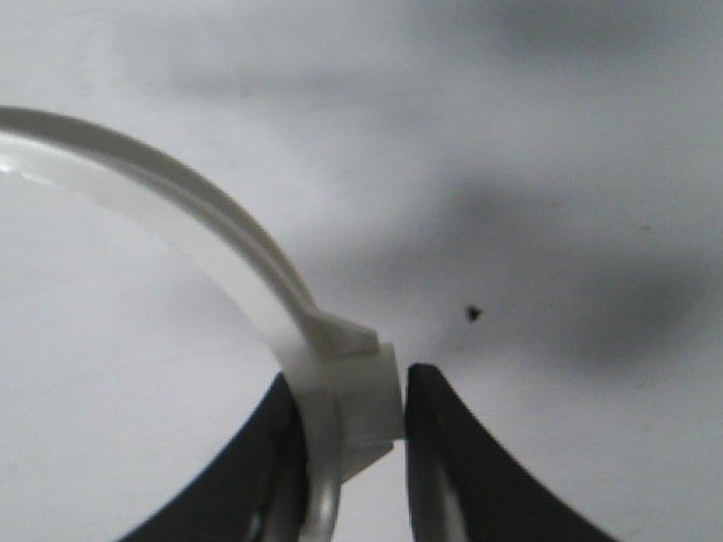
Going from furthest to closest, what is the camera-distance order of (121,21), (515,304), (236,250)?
(515,304)
(121,21)
(236,250)

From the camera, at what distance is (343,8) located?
6.94 inches

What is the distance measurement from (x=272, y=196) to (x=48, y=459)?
112mm

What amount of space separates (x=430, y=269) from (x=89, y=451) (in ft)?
0.407

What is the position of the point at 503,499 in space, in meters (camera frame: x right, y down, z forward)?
(0.016, 0.026, 0.074)

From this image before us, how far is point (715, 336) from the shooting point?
0.212 metres

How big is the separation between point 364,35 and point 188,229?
0.354ft

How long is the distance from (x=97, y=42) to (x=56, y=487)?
0.141 meters

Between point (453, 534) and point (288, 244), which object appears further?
point (288, 244)

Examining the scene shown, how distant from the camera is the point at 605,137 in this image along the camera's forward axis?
7.52 inches

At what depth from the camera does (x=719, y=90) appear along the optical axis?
19.0cm

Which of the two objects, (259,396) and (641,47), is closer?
(641,47)

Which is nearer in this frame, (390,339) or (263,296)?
(263,296)

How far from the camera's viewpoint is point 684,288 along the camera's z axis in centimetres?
20.6

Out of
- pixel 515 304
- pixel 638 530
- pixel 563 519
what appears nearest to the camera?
pixel 563 519

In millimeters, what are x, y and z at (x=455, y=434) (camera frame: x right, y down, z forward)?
(13, 22, 89)

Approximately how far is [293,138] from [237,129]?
16mm

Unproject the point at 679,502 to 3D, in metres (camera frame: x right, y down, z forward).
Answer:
(0.109, 0.079, 0.227)

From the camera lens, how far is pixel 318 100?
183mm

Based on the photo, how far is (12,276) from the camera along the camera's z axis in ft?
0.631

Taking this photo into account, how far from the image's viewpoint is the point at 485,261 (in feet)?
0.654

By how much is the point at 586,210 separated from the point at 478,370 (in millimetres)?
61

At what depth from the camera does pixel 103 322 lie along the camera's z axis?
0.649ft
